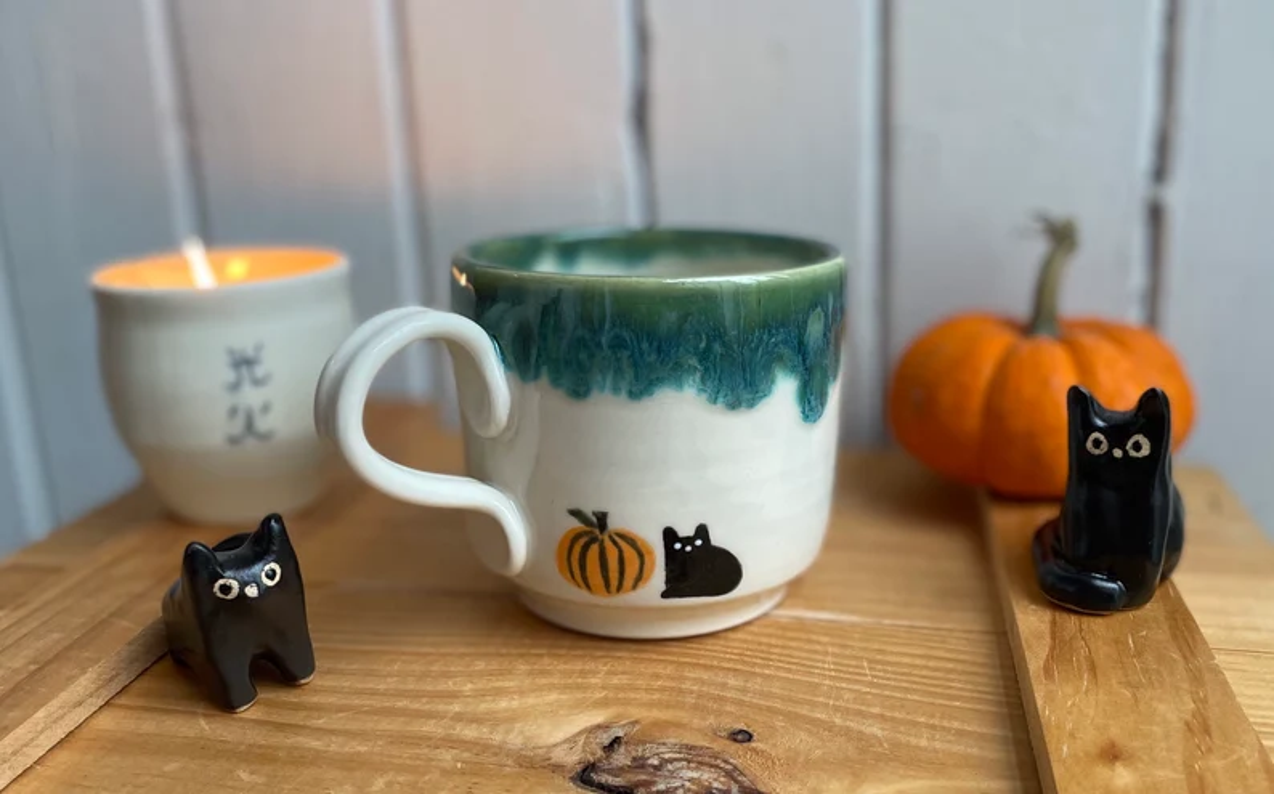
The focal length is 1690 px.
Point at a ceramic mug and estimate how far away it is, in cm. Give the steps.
Pixel: (628, 417)
Edge pixels: (320, 384), (835, 441)
Size in the image = √((835 - 320)² + (441 - 384)²) = 518 px
True size ≈ 11.4 cm
Depth = focal length · true size / size in the image = 1690 · 11.4 / 518 = 37.2 cm
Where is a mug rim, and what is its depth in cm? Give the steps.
Pixel: (653, 236)
Edge pixels: (451, 259), (843, 255)
Size in the image = √((843 - 451)² + (259 - 255)²) = 392 px
True size ≈ 9.9 cm
Depth = focal length · true size / size in the image = 1690 · 9.9 / 392 = 42.7 cm
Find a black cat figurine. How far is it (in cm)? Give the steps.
Pixel: (1114, 509)
Edge pixels: (1095, 613), (1148, 390)
Size in the image = √((1148 - 1095)² + (613 - 390)²) = 229 px
True size ≈ 5.1 cm
Depth = focal length · true size / size in the image = 1690 · 5.1 / 229 = 37.6 cm
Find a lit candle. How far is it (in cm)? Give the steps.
Pixel: (223, 371)
Edge pixels: (217, 249), (230, 522)
Size in the image = √((230 - 217)² + (522 - 249)²) = 273 px
True size ≈ 7.2 cm
Depth = focal length · true size / size in the image = 1690 · 7.2 / 273 = 44.6 cm
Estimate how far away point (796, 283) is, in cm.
36.7
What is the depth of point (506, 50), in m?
0.502
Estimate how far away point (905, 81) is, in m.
0.484
